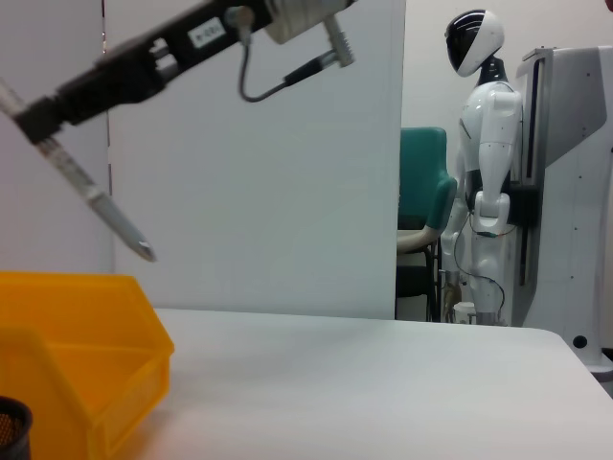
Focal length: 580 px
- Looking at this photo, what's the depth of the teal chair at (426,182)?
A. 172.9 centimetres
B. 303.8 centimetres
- A
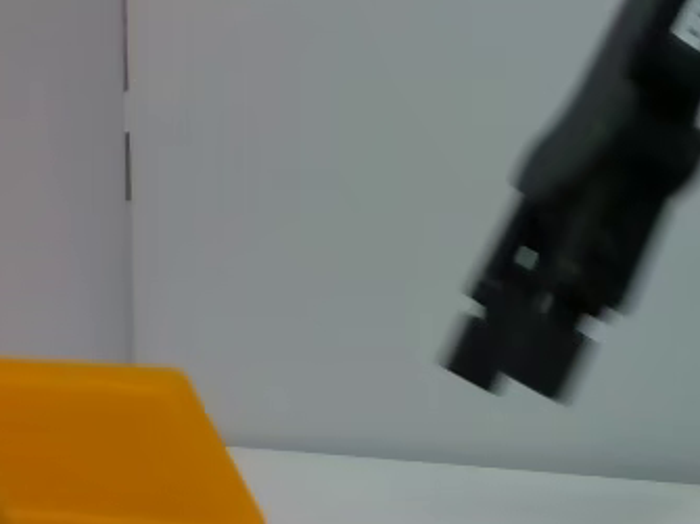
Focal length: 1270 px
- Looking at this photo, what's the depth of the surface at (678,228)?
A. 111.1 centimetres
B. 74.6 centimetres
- B
